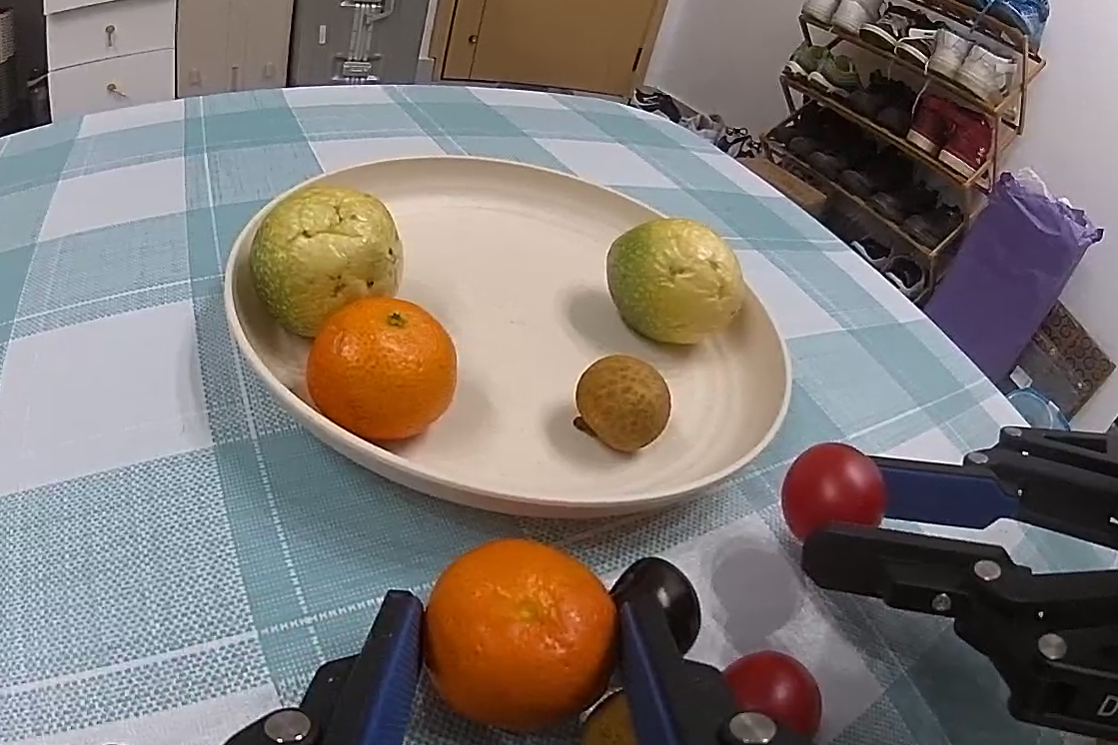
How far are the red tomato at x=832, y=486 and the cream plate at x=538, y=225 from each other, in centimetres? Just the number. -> 21.1
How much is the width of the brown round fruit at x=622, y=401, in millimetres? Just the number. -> 33
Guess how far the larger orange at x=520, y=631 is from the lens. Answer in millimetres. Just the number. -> 119
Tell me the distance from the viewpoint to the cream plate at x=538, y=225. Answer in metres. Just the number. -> 0.309
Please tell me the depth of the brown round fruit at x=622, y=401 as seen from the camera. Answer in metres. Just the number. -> 0.197
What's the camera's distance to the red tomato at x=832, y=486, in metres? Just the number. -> 0.163
